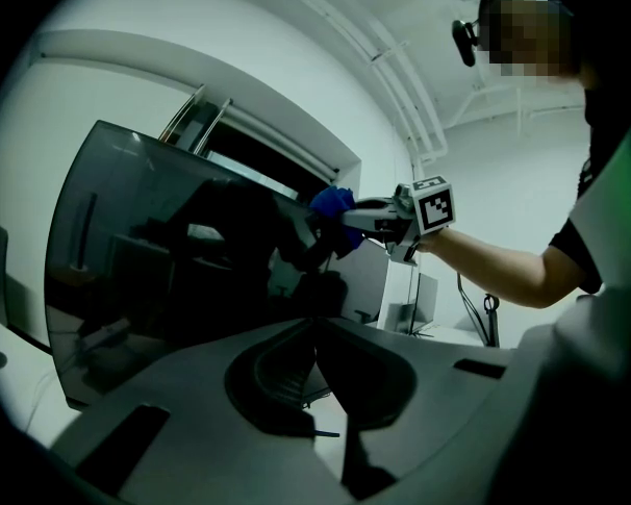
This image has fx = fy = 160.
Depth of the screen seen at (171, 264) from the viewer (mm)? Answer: 127 millimeters
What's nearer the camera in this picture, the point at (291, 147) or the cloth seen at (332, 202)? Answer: the cloth seen at (332, 202)
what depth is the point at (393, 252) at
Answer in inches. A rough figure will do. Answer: 11 inches
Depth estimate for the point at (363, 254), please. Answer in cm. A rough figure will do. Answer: 34 centimeters
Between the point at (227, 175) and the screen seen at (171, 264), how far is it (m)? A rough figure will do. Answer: 0.12 meters
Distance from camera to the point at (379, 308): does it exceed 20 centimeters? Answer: yes
